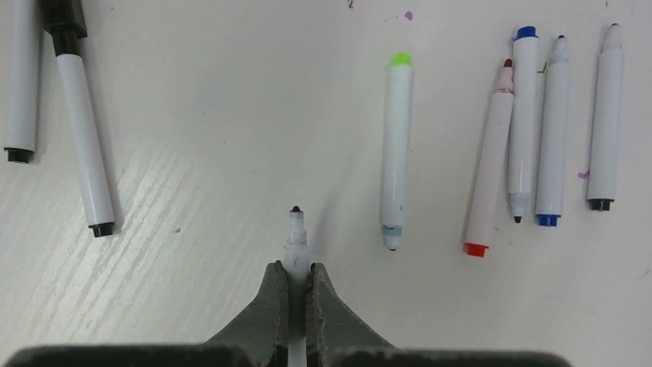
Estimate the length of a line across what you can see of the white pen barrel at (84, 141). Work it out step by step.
Real span ≈ 6.7 cm
Edges: (67, 54), (101, 224)
Span in the image = √((101 − 67)² + (224 − 54)²) = 173 px
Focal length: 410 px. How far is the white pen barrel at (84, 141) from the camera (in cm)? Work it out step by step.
Depth = focal length × real span / span in the image = 410 × 6.7 / 173 = 15.9 cm
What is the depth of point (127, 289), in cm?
16.4
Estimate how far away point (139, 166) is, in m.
0.165
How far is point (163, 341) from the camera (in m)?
0.166
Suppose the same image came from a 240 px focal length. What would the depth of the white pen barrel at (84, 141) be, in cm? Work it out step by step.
Depth = focal length × real span / span in the image = 240 × 6.7 / 173 = 9.3 cm
